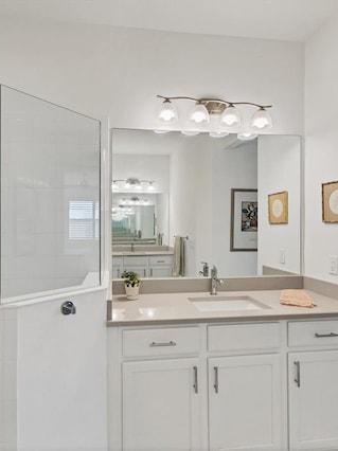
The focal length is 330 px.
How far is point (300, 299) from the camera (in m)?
2.043
